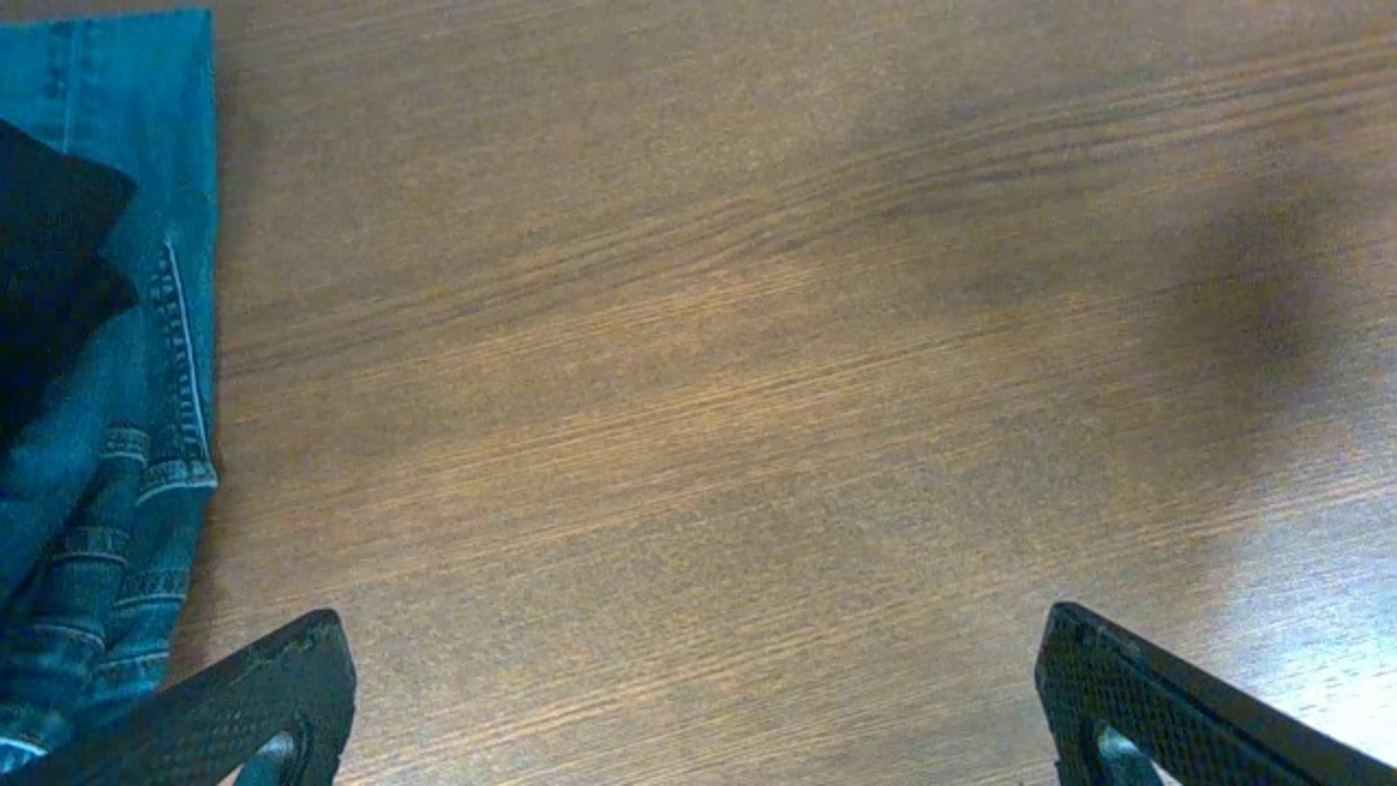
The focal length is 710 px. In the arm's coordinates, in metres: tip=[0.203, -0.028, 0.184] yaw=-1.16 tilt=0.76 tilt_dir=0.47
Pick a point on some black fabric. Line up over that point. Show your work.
Black fabric: at (66, 195)
Going straight down, the gripper lands at: (722, 628)
Error right in the picture ≈ -0.259 m
Error up in the picture ≈ 0.160 m
Picture right, in the arm's axes = (cos(yaw), sin(yaw)) = (cos(-1.16), sin(-1.16)) = (0.399, -0.917)
Picture up, in the arm's axes = (-sin(yaw), cos(yaw)) = (0.917, 0.399)
Move = error right × picture right + error up × picture up = -0.259 × (0.399, -0.917) + 0.160 × (0.917, 0.399) = (0.043, 0.301) m
Goal = tip + move = (0.203, -0.028) + (0.043, 0.301) = (0.246, 0.273) m
Length of the move = √(0.043² + 0.301²) = 0.304 m
Already lined up (within 0.02 m)? 0.304 ≥ 0.02, so no
